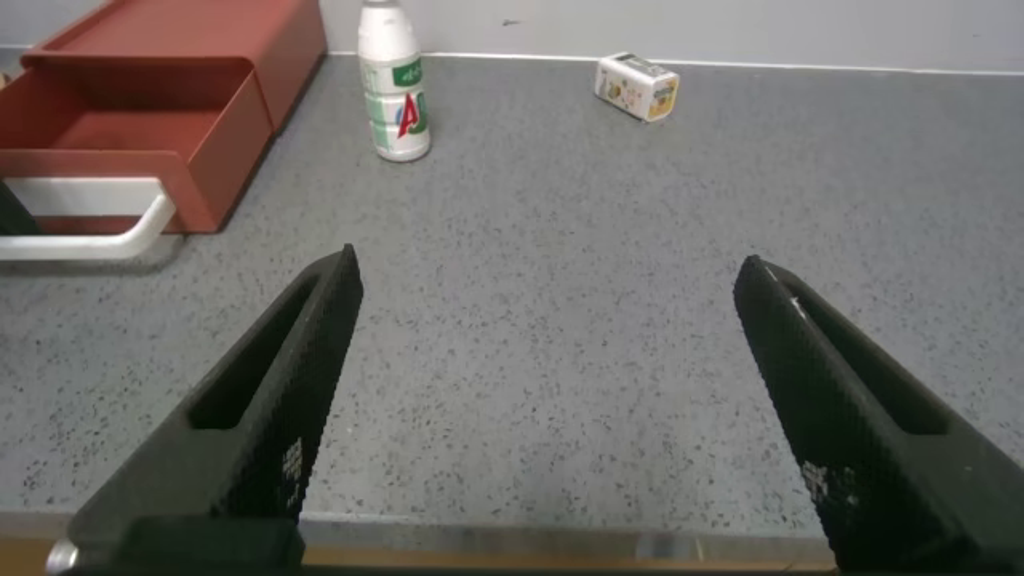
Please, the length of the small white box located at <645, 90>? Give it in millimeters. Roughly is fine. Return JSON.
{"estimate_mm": 84}
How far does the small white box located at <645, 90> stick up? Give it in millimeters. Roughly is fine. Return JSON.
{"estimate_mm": 44}
